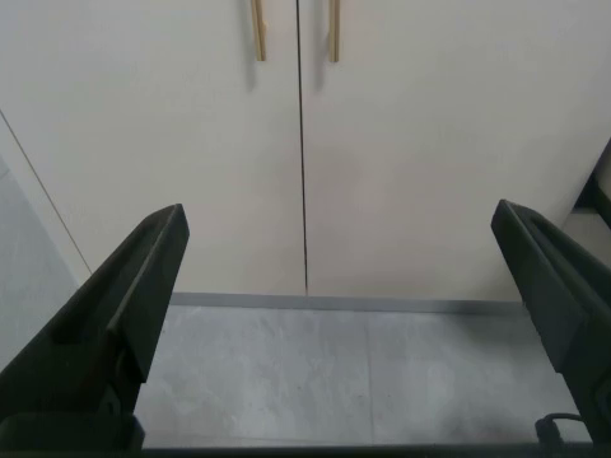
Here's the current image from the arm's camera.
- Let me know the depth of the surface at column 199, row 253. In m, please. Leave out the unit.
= 0.599
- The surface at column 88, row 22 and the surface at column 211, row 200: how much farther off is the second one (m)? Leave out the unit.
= 0.129
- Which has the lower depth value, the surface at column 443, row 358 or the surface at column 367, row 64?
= surface at column 367, row 64
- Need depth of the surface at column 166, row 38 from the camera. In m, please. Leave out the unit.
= 0.413
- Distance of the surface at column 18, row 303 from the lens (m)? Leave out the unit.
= 0.559
